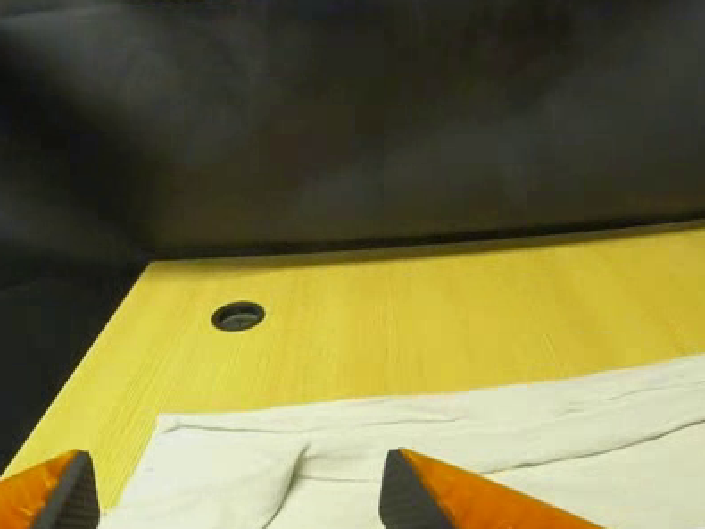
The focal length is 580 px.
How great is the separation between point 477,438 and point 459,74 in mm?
364

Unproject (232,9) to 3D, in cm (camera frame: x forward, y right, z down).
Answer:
(44.4, -9.7, -25.2)

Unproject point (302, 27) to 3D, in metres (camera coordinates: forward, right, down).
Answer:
(0.464, -0.038, -0.236)

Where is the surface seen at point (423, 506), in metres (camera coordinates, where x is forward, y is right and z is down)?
(0.121, 0.019, 0.063)

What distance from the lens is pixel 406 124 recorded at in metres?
0.537

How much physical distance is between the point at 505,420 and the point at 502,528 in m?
0.284

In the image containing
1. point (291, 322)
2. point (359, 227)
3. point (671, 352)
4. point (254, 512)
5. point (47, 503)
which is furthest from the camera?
point (359, 227)

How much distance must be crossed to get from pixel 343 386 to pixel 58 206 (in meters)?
0.364

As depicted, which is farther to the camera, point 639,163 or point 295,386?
point 639,163

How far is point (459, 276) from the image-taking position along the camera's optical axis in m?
0.584

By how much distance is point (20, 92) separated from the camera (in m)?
0.450

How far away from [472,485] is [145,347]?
42.8 cm

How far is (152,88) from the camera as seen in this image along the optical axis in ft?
1.571

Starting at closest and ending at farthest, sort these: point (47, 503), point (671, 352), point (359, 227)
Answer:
point (47, 503)
point (671, 352)
point (359, 227)

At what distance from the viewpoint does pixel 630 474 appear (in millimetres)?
309

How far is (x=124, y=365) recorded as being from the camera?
468mm

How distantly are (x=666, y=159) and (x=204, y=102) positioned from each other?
516 mm

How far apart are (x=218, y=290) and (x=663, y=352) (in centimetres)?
43.7

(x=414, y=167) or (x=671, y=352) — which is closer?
(x=671, y=352)

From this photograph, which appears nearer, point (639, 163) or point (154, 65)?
point (154, 65)

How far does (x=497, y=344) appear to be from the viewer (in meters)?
0.472

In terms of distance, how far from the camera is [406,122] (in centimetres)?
53.5

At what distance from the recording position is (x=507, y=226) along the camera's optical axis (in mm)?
623
